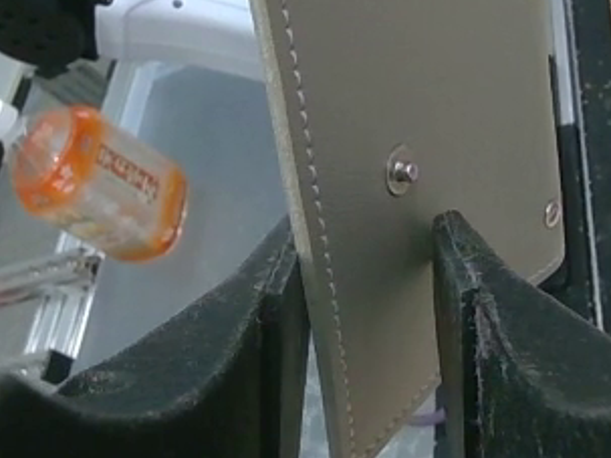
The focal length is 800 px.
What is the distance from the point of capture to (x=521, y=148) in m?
0.166

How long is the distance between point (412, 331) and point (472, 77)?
50 millimetres

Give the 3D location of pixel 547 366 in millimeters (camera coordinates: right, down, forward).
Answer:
(23, 13, 76)

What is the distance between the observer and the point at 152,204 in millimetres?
752

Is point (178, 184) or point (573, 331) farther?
point (178, 184)

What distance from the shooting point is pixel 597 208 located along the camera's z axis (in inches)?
20.96

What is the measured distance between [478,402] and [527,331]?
1.3 centimetres

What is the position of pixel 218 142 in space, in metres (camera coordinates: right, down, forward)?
(-0.089, -0.091, 0.829)

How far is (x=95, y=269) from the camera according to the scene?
0.848m

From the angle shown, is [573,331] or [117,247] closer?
[573,331]

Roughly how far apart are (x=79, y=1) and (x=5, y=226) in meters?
2.470

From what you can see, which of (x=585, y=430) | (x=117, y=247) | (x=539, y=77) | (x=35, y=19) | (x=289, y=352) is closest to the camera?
(x=585, y=430)

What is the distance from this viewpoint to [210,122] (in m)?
0.853

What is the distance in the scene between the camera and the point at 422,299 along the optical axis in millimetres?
152

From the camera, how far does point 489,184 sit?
16.0cm

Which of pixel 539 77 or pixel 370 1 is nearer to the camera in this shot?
pixel 370 1

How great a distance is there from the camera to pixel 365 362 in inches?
5.57

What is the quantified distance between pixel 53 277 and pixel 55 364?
106mm

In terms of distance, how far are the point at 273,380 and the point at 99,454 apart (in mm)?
47

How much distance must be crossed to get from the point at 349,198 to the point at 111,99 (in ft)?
2.987

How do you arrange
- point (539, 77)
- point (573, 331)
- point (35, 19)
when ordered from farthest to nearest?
point (35, 19) > point (539, 77) > point (573, 331)

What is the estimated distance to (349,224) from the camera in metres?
0.134

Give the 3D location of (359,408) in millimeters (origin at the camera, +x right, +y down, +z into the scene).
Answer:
(10, 31, 142)
